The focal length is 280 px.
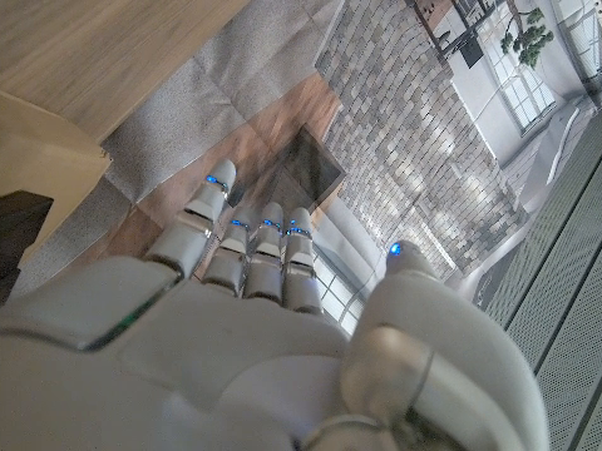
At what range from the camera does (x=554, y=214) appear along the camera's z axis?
4.824ft

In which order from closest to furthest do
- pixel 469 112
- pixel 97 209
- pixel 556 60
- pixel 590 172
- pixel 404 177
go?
pixel 97 209 < pixel 404 177 < pixel 469 112 < pixel 556 60 < pixel 590 172

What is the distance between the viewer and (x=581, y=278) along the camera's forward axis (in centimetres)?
121.1

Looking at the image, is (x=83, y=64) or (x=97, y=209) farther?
(x=97, y=209)

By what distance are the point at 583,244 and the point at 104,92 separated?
6.221 ft

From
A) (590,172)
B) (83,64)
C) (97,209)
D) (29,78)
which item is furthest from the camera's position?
(590,172)

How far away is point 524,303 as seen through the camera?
52.48 inches

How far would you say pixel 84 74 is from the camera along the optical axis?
30.0 cm

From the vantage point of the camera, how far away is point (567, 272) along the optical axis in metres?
1.271

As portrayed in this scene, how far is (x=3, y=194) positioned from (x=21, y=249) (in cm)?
4.8

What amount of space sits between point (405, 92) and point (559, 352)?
1.262m

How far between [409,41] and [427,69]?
0.225 ft

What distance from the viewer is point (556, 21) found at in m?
0.738

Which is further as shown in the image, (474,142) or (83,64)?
(474,142)

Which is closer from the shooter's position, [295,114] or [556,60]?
[295,114]

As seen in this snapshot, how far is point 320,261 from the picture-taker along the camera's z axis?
543mm

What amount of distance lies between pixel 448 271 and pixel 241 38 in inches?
24.73

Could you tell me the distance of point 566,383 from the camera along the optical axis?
40.51 inches

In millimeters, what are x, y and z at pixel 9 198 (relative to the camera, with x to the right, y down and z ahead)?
(-210, -18, 215)

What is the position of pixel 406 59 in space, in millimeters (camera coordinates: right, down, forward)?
(238, -342, 614)

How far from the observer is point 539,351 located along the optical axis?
116.2 centimetres

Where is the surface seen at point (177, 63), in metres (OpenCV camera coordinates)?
(-0.182, -0.223, 0.431)

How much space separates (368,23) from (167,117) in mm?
439
